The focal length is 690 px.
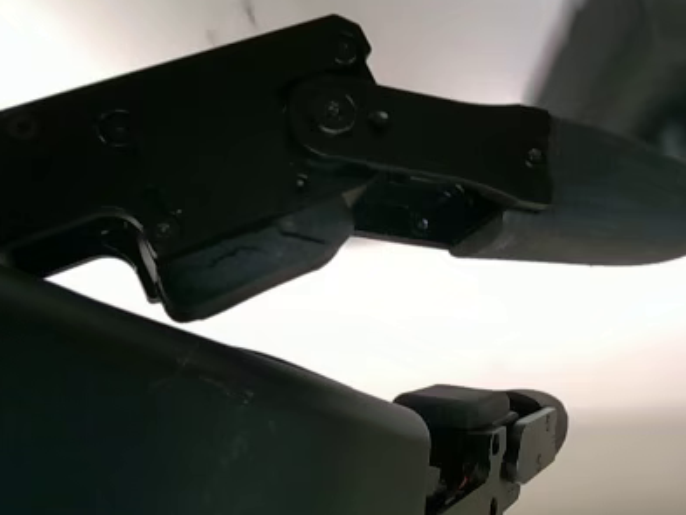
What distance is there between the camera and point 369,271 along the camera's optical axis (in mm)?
390

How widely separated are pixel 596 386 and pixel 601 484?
45.3cm

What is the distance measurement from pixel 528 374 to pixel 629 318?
124mm

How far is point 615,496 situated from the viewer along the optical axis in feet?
3.267

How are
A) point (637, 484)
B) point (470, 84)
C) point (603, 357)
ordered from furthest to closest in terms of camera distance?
1. point (637, 484)
2. point (603, 357)
3. point (470, 84)

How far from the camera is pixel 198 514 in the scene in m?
0.065

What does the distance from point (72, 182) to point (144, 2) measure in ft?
0.518

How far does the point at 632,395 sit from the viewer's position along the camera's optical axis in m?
0.676

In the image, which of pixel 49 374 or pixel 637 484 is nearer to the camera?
pixel 49 374

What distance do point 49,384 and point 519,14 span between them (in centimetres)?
20.9

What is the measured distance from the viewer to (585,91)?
208 millimetres

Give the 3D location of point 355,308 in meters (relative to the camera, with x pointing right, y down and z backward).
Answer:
(0.008, 0.032, -0.437)

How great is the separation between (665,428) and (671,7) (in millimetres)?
769

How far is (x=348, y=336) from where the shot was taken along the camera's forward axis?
0.478m

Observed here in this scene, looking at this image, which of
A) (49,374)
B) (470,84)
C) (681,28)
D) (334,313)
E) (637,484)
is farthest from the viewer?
(637,484)

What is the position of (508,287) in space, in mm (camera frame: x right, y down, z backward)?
(103, 18, -423)

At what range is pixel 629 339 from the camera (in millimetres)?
524

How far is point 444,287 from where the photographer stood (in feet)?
1.367

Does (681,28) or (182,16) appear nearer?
(681,28)

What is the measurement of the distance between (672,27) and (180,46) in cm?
15.2

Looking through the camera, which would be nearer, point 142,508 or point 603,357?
point 142,508

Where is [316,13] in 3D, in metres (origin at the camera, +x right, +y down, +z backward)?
(-0.008, -0.079, -0.221)

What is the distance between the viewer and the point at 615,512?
3.247 ft
